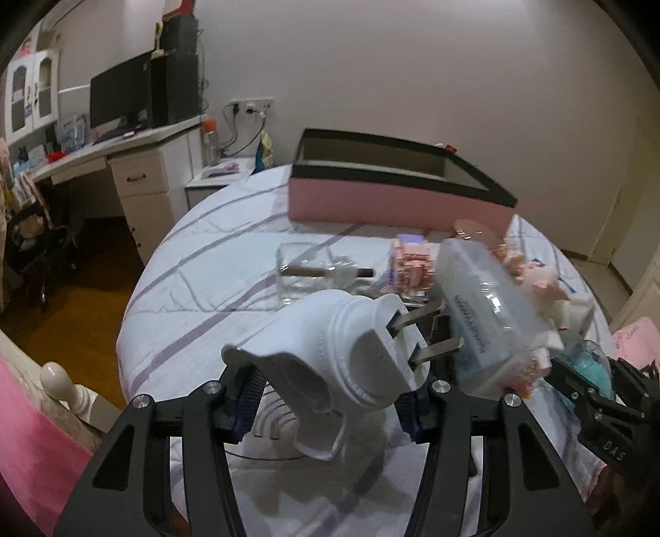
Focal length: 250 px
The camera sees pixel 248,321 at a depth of fifteen centimetres.
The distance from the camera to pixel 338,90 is one hundred seven centimetres.
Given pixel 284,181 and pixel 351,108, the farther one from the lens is pixel 351,108.
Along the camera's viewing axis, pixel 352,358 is seven centimetres out.
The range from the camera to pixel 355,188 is twenty-four centimetres.
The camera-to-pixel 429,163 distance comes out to forty-two centimetres.
